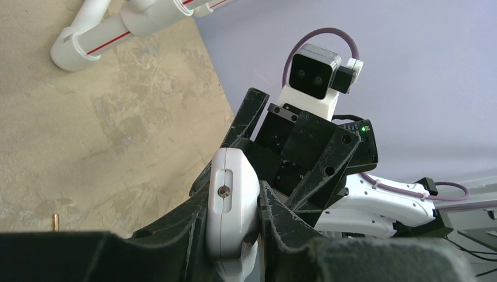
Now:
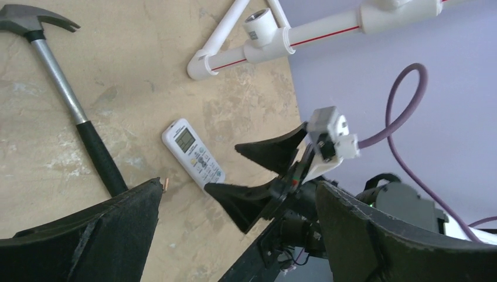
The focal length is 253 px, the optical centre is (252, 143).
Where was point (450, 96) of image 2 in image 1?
[366, 50]
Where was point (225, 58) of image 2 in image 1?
[100, 34]
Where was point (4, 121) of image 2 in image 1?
out of view
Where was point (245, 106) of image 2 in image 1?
[156, 94]
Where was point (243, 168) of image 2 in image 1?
[169, 169]
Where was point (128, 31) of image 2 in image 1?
out of view
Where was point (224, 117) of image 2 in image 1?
[129, 113]
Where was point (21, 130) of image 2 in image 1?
out of view
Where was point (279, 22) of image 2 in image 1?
out of view
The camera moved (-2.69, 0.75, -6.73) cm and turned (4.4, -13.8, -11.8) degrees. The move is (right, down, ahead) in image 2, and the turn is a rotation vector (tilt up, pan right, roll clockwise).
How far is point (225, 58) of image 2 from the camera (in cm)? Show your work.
In image 1: (100, 34)
Lens distortion: small
Corrected for the turn = (100, 34) rotated by (-4.4, 13.8, 11.8) degrees = (196, 46)
Parallax in x = 196 - 225 = -29 px
Pixels from centre = 196 - 252 = -56 px
Depth = (focal length * move right - pixels from centre * move ahead) / parallax = (253 * (-2.69) - (-56) * (-6.73)) / (-29) = (-680.57 - 376.88) / (-29) = -1057.45 / (-29) = 36.5 cm
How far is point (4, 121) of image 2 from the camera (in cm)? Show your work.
In image 1: out of view, so can't triangulate
Depth ≈ 22.7 cm
